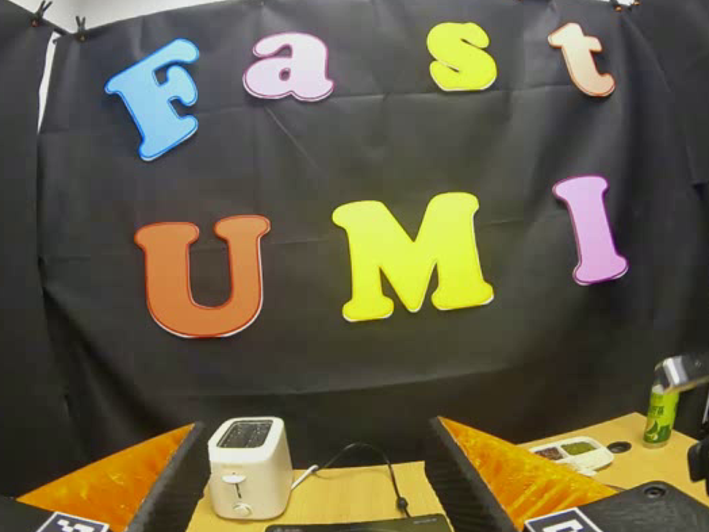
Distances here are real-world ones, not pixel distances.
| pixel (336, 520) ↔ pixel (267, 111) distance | 97 cm |
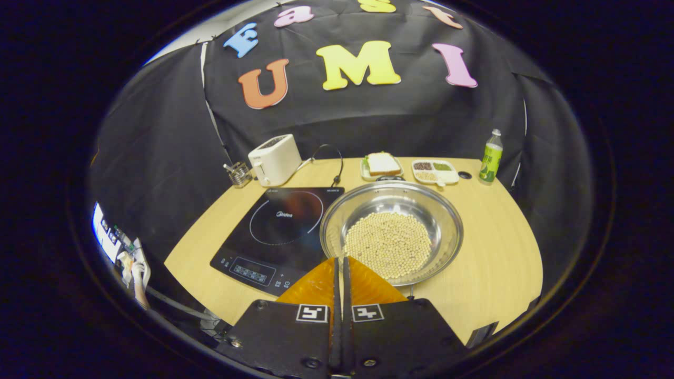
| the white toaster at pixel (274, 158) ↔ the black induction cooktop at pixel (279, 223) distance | 30 cm |
